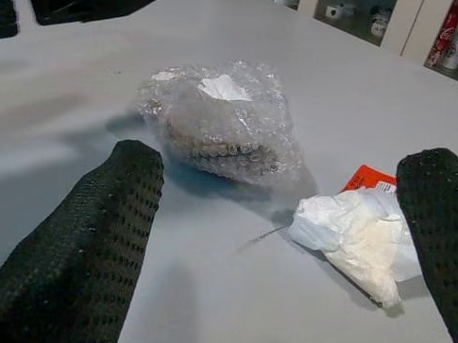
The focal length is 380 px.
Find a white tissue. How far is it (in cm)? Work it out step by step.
Location: (359, 228)
Edges: (338, 267), (392, 194)
Apparent size = √((392 - 338)² + (267 - 194)²) = 91 px
True size ≈ 4.9 cm
Depth = focal length · true size / apparent size = 380 · 4.9 / 91 = 20.5 cm
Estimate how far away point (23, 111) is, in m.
0.271
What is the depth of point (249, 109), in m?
0.249
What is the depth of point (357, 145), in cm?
31.9
